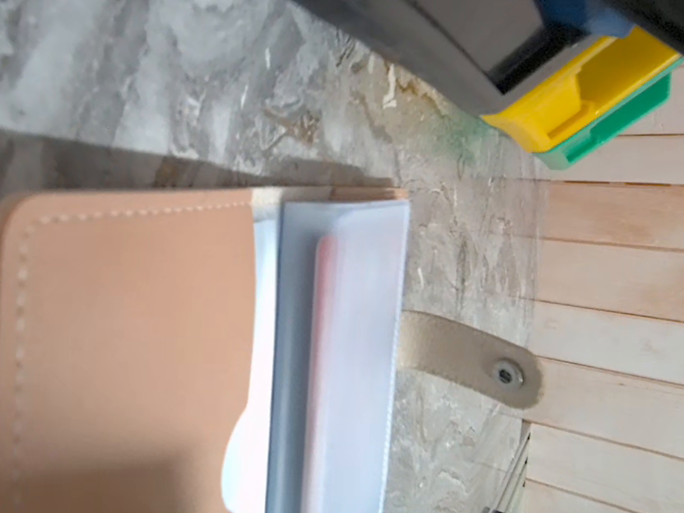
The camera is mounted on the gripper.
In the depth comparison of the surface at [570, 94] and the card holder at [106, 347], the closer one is the card holder at [106, 347].
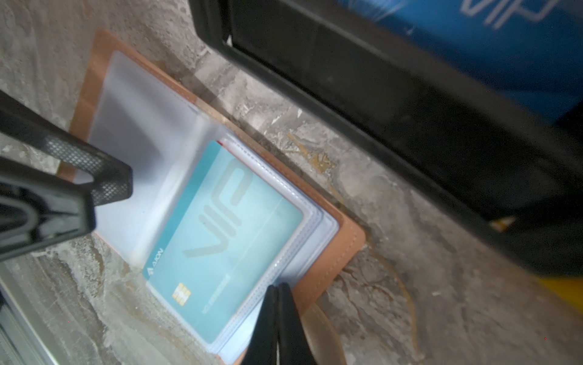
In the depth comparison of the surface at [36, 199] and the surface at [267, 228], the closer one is the surface at [36, 199].
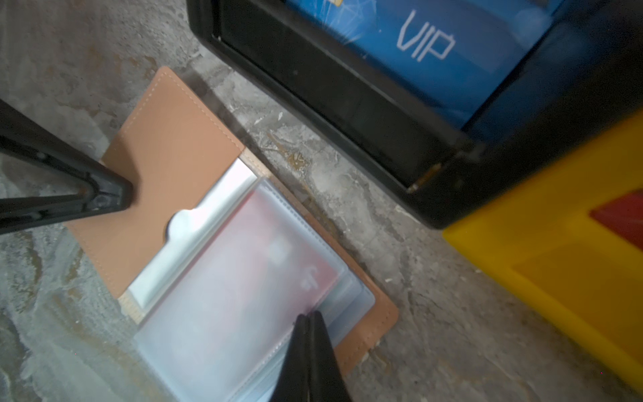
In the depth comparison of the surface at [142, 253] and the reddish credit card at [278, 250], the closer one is the reddish credit card at [278, 250].
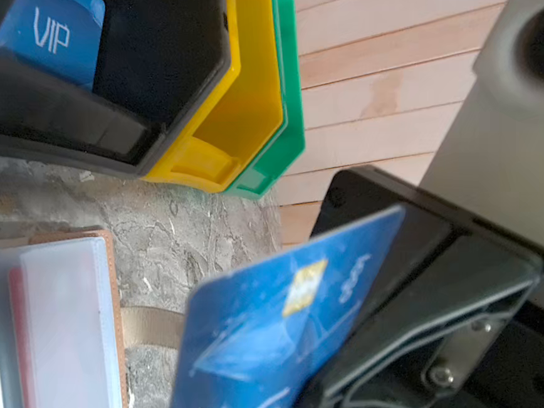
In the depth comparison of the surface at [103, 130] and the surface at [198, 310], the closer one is the surface at [198, 310].
